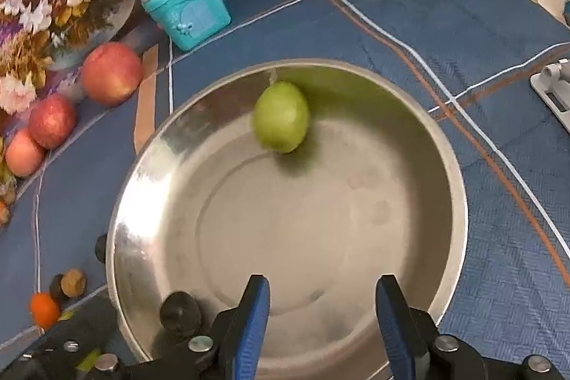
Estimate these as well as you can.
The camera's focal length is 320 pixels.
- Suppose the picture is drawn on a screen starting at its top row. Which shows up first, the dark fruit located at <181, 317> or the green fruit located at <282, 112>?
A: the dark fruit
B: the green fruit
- B: the green fruit
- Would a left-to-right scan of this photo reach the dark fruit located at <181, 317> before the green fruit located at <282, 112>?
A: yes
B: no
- A: yes
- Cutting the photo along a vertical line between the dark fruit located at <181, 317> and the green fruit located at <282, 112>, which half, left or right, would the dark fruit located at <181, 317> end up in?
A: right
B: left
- B: left
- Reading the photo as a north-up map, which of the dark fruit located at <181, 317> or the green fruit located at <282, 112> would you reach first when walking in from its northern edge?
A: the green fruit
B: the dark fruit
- A: the green fruit
